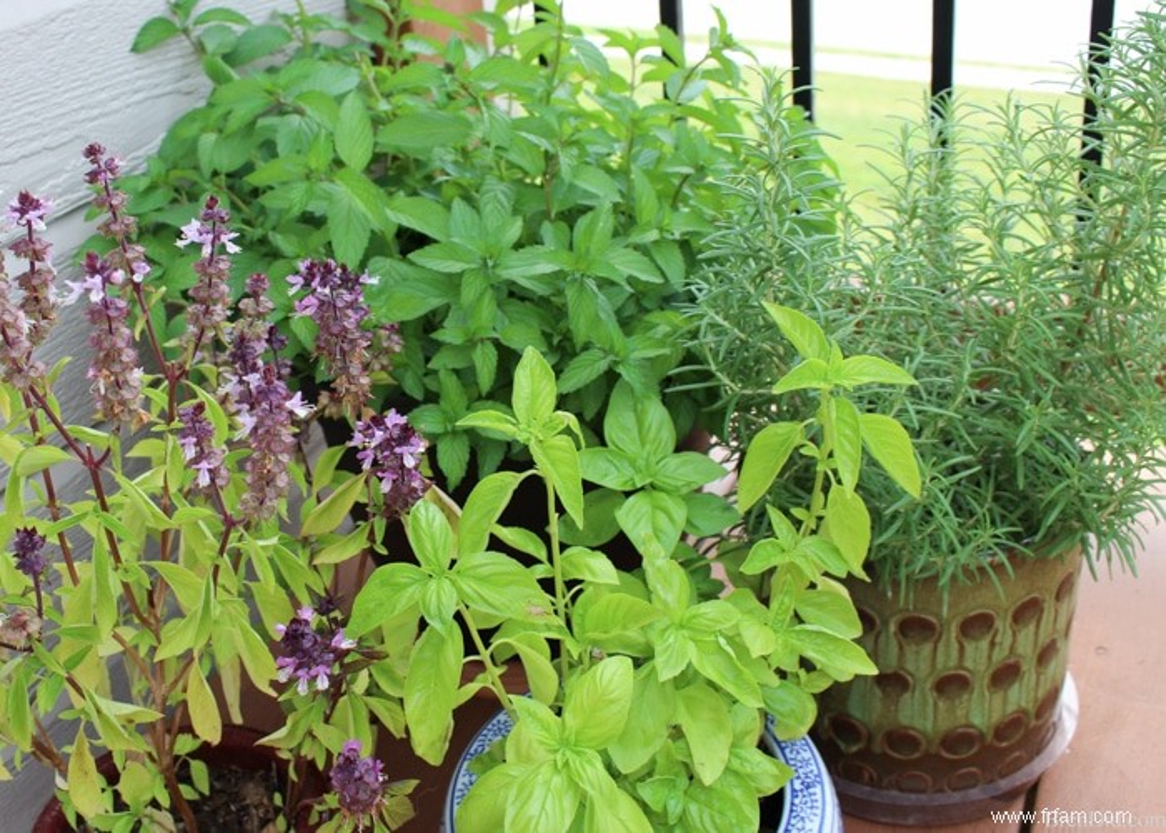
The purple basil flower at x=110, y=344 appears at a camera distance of 53.9 inches.
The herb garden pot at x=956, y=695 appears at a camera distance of 64.7 inches.
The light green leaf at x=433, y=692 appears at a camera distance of 53.4 inches.
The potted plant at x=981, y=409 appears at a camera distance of 61.9 inches.
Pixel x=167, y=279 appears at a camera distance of 65.9 inches.
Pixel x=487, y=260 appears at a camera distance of 63.8 inches.
